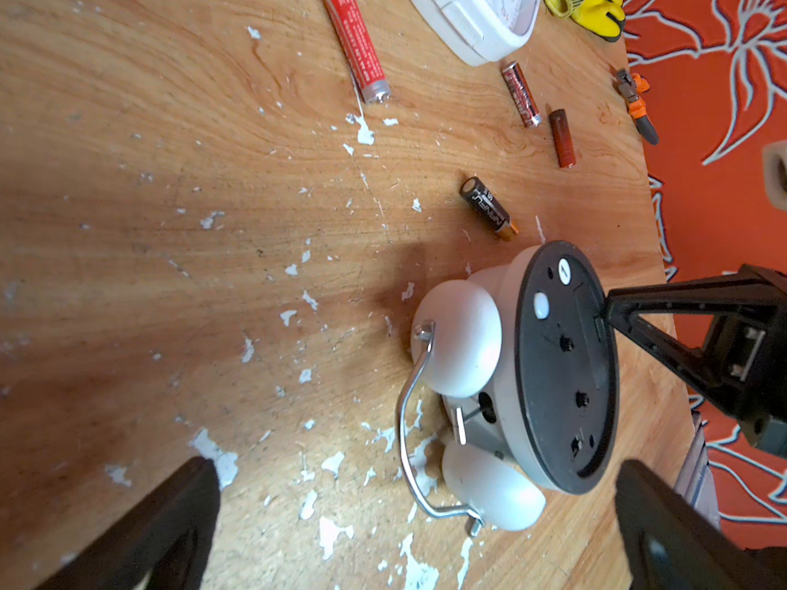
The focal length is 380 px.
To center the red battery at pixel (x=339, y=0) on the tool axis, the gripper moves 1.6 inches left and 4.4 inches up.
From the end effector fingertips to the thin metal handle it is 2.5 inches.
Projected onto the approach axis, the distance from the fingertips to the red battery at pixel (x=339, y=0) comes to 5.6 inches.
